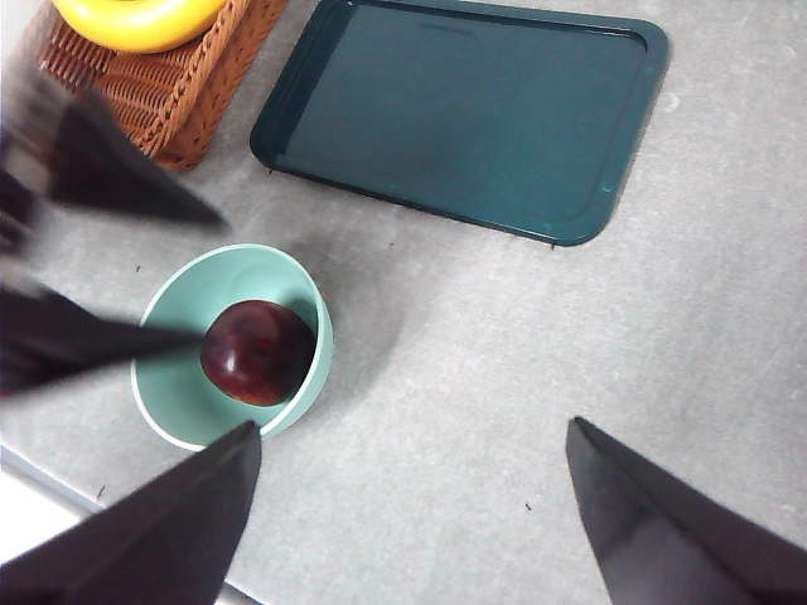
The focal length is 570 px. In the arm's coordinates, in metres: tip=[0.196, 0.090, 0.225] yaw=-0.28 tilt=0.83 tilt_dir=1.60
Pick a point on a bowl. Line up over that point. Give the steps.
Bowl: at (170, 380)
Going straight down, the gripper lands at: (532, 505)
Offset right in the picture ≈ -0.191 m
Offset up in the picture ≈ 0.064 m
Picture right, in the arm's axes = (cos(yaw), sin(yaw)) = (cos(-0.28), sin(-0.28)) = (0.961, -0.276)
Picture up, in the arm's axes = (-sin(yaw), cos(yaw)) = (0.276, 0.961)
Move = offset right × picture right + offset up × picture up = -0.191 × (0.961, -0.276) + 0.064 × (0.276, 0.961) = (-0.166, 0.114) m
New position = tip + move = (0.196, 0.090) + (-0.166, 0.114) = (0.030, 0.204) m
Length of the move = √((-0.166)² + 0.114²) = 0.201 m
Lined up already (within 0.02 m)? 0.201 ≥ 0.02, so no
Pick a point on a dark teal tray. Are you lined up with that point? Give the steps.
Dark teal tray: at (467, 114)
Going straight down, the gripper lands at: (532, 505)
Offset right in the picture ≈ -0.025 m
Offset up in the picture ≈ 0.252 m
Picture right, in the arm's axes = (cos(yaw), sin(yaw)) = (cos(-0.28), sin(-0.28)) = (0.961, -0.276)
Picture up, in the arm's axes = (-sin(yaw), cos(yaw)) = (0.276, 0.961)
Move = offset right × picture right + offset up × picture up = -0.025 × (0.961, -0.276) + 0.252 × (0.276, 0.961) = (0.046, 0.249) m
New position = tip + move = (0.196, 0.090) + (0.046, 0.249) = (0.242, 0.339) m
Length of the move = √(0.046² + 0.249²) = 0.253 m
Lined up (within 0.02 m)? 0.253 ≥ 0.02, so no
